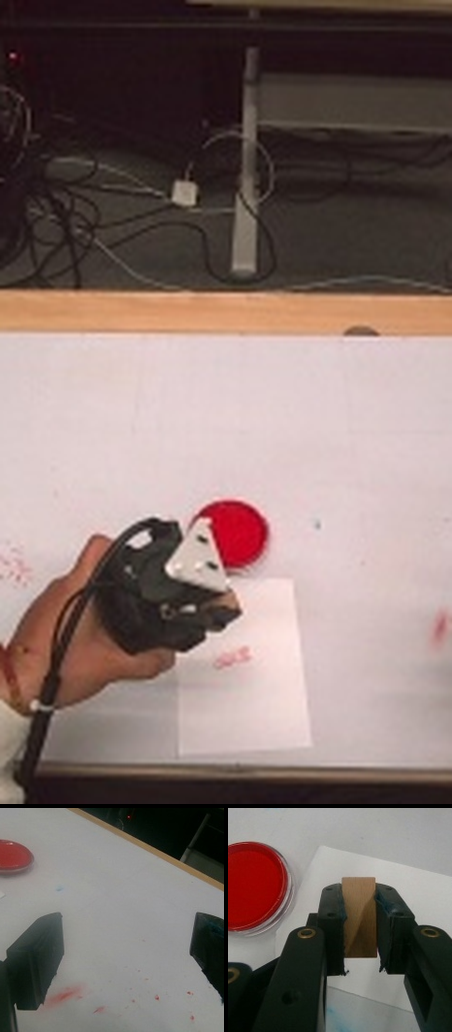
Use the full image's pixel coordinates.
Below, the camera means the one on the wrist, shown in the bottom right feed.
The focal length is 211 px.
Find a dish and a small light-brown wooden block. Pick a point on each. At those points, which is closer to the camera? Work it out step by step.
Dish: at (241, 885), depth ~ 16.6 cm
Small light-brown wooden block: at (359, 917), depth ~ 10.2 cm
Depths: 10.2 < 16.6
Closer to the camera: small light-brown wooden block
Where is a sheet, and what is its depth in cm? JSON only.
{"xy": [440, 911], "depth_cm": 16.4}
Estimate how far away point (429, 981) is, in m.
0.064
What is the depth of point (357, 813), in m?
0.193
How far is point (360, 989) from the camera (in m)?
0.152
